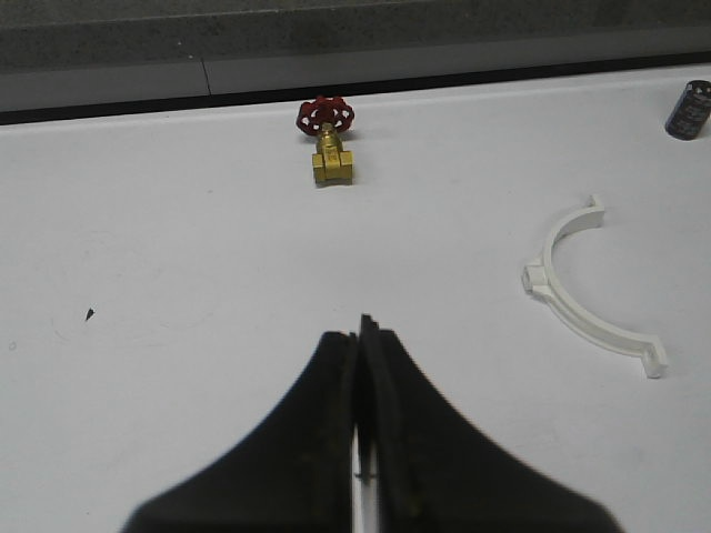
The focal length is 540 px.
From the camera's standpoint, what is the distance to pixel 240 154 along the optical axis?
495mm

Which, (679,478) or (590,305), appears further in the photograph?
(590,305)

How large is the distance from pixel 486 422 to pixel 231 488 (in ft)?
1.004

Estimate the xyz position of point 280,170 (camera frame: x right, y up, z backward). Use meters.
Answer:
(-0.067, 0.063, -0.483)

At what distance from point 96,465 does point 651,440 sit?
1.089ft

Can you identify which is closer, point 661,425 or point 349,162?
point 661,425

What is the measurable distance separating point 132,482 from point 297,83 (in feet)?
1.238

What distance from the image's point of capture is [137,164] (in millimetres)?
487

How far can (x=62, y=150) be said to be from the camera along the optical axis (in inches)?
19.66

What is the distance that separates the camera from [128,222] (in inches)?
17.53

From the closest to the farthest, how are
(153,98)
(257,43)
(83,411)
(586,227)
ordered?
(83,411) < (586,227) < (257,43) < (153,98)

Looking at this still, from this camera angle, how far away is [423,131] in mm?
515

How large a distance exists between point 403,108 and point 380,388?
47.3 cm

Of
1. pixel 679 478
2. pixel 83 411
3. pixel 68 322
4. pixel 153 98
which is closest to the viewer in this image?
pixel 679 478

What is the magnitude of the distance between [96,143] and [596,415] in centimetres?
46.6

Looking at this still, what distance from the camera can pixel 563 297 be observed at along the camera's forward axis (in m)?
0.378

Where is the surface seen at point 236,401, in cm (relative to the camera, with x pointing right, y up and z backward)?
(-7.7, -10.2, -34.9)

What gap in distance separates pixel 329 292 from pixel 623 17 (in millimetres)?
388

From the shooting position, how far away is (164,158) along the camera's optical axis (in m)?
0.493

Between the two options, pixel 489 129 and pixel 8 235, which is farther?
pixel 489 129

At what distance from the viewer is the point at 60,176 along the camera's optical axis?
479 millimetres

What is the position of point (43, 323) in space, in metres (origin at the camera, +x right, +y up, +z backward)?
(-0.220, -0.058, -0.386)

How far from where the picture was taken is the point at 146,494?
315mm
